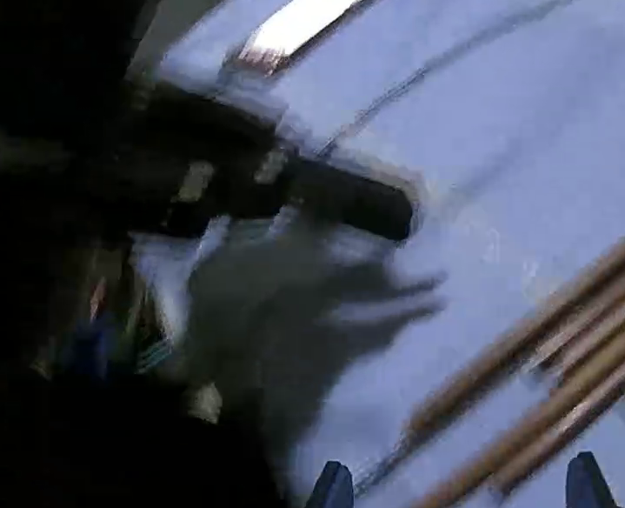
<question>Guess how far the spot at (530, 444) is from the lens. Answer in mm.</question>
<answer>Its depth is about 142 millimetres.</answer>
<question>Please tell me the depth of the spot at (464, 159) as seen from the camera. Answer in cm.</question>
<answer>Looks like 22.7 centimetres.</answer>
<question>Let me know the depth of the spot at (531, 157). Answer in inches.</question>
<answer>8.3 inches or so.</answer>
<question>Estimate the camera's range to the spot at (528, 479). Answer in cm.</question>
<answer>Somewhere near 13.8 centimetres.</answer>
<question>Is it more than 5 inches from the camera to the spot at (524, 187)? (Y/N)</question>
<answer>Y</answer>
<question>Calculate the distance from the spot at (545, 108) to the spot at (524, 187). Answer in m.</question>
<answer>Just about 0.051 metres.</answer>
